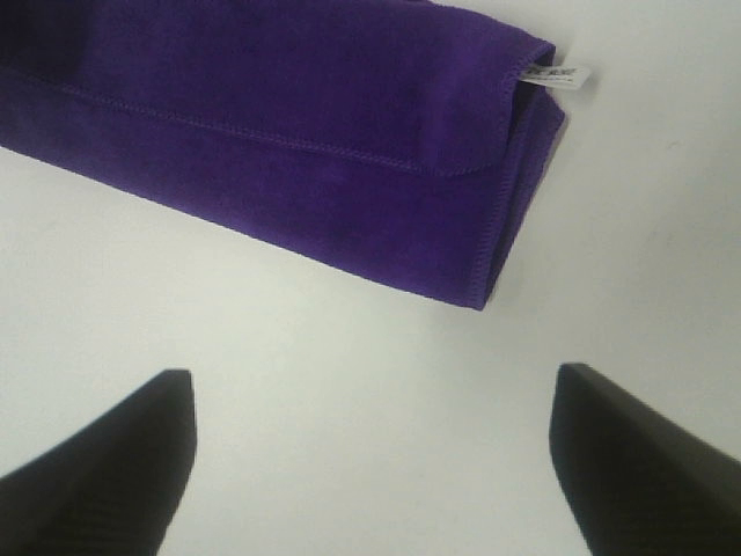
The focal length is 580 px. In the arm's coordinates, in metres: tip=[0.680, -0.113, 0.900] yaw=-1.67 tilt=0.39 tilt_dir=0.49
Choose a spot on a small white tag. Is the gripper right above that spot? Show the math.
Small white tag: pixel (570, 78)
Where the gripper would land: (438, 309)
Offset right in the picture ≈ 0.057 m
Offset up in the picture ≈ 0.105 m
Picture right, in the arm's axes = (cos(yaw), sin(yaw)) = (cos(-1.67), sin(-1.67)) = (-0.099, -0.995)
Picture up, in the arm's axes = (-sin(yaw), cos(yaw)) = (0.995, -0.099)
Move = offset right × picture right + offset up × picture up = 0.057 × (-0.099, -0.995) + 0.105 × (0.995, -0.099) = (0.099, -0.067) m
New position = tip + move = (0.680, -0.113) + (0.099, -0.067) = (0.779, -0.180) m
Distance to move = √(0.099² + (-0.067)²) = 0.120 m
Lined up (within 0.02 m)? 0.120 ≥ 0.02, so no
